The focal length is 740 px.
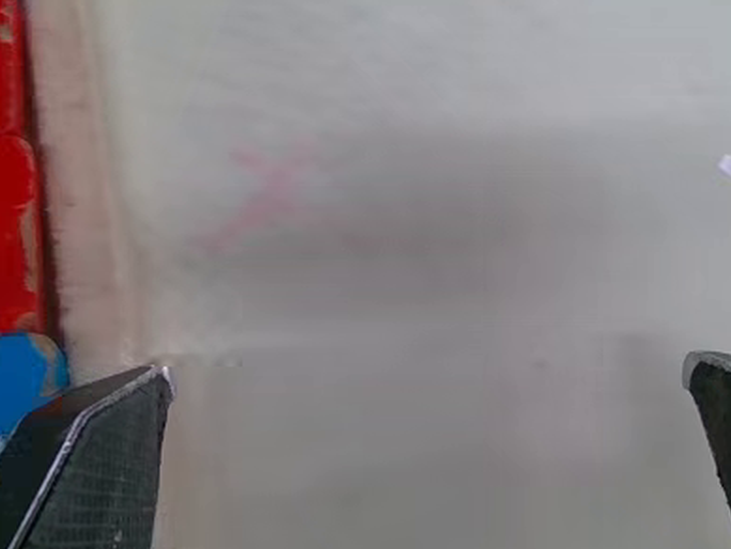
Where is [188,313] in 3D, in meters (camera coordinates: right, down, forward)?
(-0.026, 0.006, 0.110)

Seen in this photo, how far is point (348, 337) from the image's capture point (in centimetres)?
11.3

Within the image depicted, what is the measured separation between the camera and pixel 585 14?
15.2cm

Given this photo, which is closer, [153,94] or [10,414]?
[10,414]

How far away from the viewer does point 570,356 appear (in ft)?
0.384

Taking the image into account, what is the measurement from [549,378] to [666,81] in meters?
0.069

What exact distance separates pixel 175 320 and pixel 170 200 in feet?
0.066

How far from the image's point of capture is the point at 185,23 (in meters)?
0.134

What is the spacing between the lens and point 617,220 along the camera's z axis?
131 millimetres

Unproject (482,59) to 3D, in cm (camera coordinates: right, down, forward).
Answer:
(2.2, -4.1, 14.4)

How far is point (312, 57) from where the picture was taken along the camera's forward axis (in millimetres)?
137

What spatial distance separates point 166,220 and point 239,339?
0.073ft

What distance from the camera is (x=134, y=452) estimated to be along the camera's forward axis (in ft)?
0.270

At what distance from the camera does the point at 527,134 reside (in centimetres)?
13.6

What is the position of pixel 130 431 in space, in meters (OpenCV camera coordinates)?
(-0.026, 0.018, 0.082)

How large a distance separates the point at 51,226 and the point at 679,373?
0.324 feet

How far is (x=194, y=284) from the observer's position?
112 millimetres

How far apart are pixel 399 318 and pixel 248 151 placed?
0.037m

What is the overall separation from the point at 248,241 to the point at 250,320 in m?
0.013
